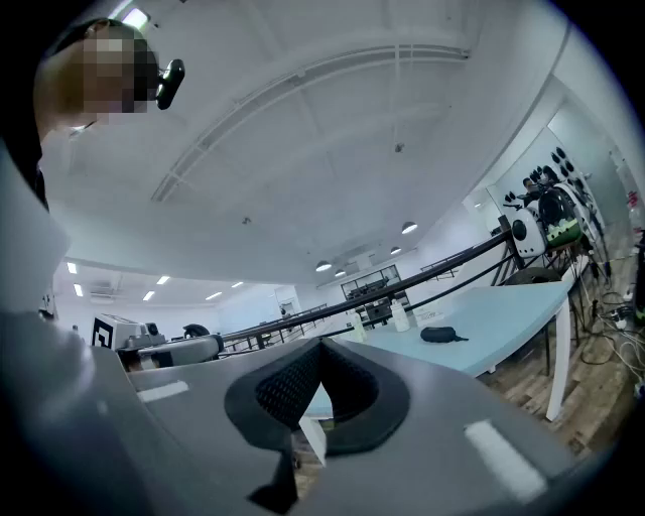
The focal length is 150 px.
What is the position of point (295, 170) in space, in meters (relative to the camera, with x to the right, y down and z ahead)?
(-0.504, -1.829, 2.780)

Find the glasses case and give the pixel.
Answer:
[438, 334]

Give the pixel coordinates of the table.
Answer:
(505,307)

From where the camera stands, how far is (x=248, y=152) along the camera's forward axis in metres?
2.073

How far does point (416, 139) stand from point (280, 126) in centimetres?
303.5

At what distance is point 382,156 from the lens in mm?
3007

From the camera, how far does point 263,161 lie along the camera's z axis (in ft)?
7.710

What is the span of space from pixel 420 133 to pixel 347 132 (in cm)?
185.4

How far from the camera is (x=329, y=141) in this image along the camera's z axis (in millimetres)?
2378

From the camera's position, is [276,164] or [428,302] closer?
[428,302]

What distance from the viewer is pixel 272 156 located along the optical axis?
232.0cm

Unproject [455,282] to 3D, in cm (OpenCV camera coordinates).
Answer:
(250.5, 39.2, 229.6)

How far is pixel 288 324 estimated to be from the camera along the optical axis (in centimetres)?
138.8

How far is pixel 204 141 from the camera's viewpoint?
1500 millimetres

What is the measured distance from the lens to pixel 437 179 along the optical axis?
3389 mm

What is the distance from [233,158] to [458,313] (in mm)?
3316

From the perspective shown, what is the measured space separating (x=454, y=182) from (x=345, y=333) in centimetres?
446.1

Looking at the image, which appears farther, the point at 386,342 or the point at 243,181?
the point at 243,181

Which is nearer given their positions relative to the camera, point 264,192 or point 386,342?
point 386,342
